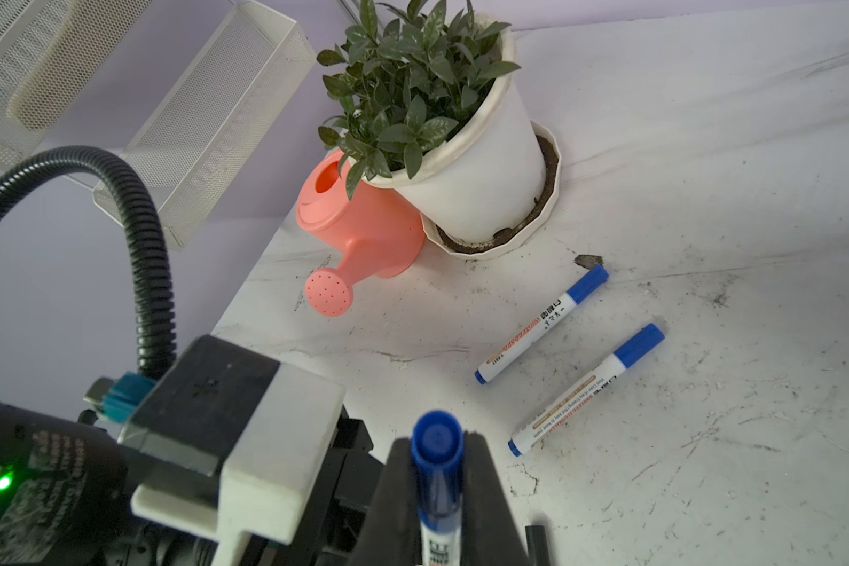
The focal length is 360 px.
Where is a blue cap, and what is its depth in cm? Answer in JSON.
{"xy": [596, 278], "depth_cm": 29.2}
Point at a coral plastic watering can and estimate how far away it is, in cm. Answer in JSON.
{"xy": [371, 225], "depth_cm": 36.9}
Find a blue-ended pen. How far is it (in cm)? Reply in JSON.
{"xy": [435, 432], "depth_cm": 7.9}
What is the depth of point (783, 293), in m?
0.23
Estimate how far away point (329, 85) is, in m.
0.25
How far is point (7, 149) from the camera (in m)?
0.36
